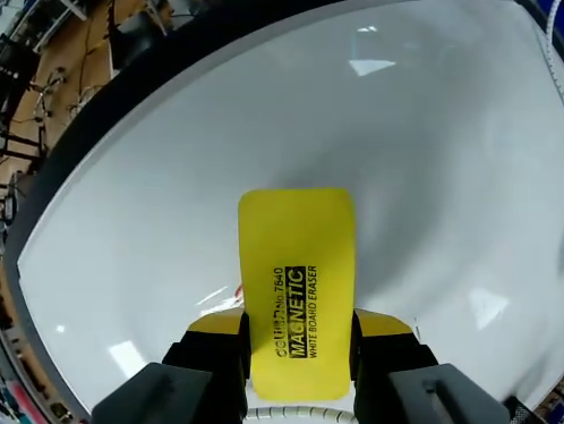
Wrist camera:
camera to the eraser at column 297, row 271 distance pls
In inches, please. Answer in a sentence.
Seen from the camera, the eraser at column 297, row 271 lies at a depth of 3.5in.
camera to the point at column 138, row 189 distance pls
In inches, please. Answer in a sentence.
Seen from the camera, the point at column 138, row 189 lies at a depth of 5.8in.
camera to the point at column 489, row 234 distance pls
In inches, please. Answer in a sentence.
Seen from the camera, the point at column 489, row 234 lies at a depth of 4.8in.
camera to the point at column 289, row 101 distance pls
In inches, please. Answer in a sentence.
Seen from the camera, the point at column 289, row 101 lies at a depth of 5.4in.
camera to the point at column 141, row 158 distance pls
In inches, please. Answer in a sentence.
Seen from the camera, the point at column 141, row 158 lies at a depth of 5.8in.
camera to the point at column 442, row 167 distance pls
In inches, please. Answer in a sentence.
Seen from the camera, the point at column 442, row 167 lies at a depth of 5.0in.
